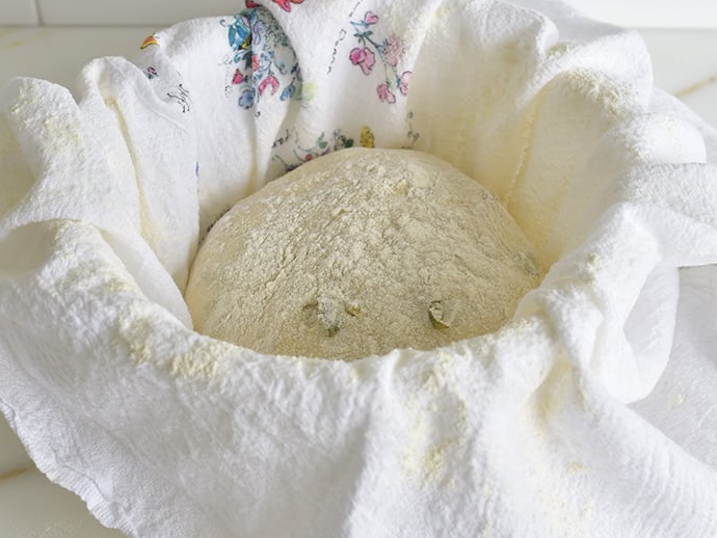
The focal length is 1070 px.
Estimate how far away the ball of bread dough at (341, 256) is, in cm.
57.0
